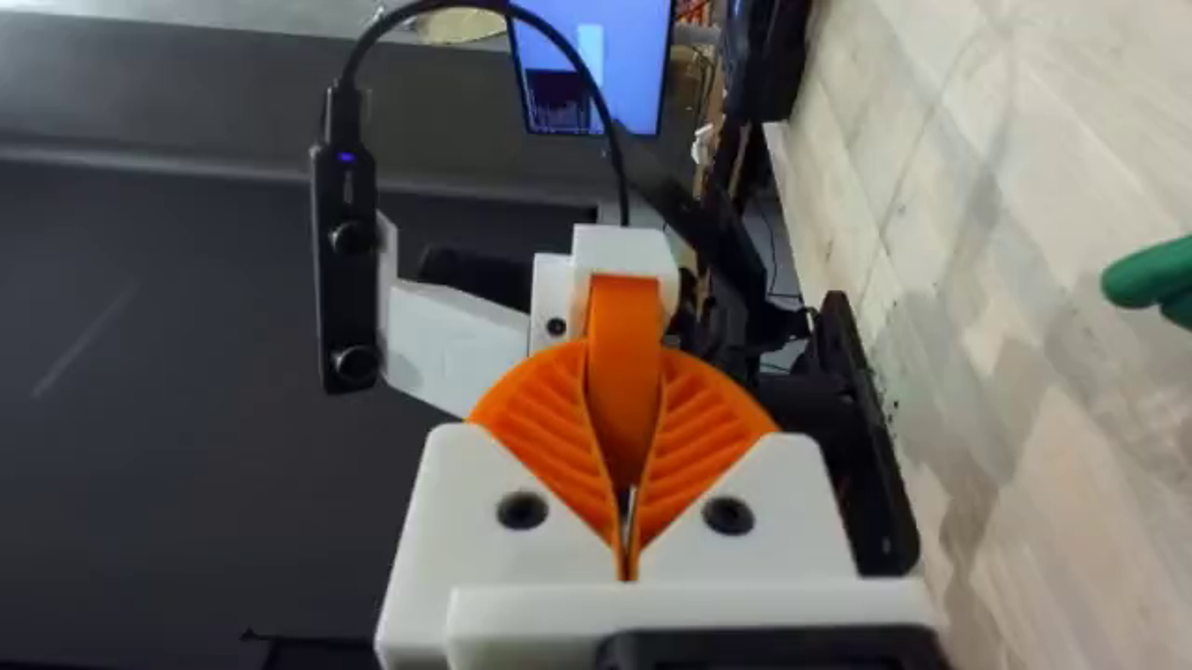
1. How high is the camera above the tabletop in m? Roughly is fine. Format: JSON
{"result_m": 0.17}
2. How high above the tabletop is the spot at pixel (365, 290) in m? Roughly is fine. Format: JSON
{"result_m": 0.28}
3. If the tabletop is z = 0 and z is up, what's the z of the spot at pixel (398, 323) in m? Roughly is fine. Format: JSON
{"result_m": 0.27}
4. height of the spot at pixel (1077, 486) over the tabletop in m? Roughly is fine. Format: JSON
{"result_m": 0.00}
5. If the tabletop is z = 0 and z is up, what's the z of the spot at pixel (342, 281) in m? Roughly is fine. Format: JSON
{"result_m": 0.29}
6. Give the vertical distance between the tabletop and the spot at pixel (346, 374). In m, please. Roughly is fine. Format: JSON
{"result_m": 0.29}
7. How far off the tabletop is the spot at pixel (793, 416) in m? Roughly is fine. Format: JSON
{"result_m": 0.05}
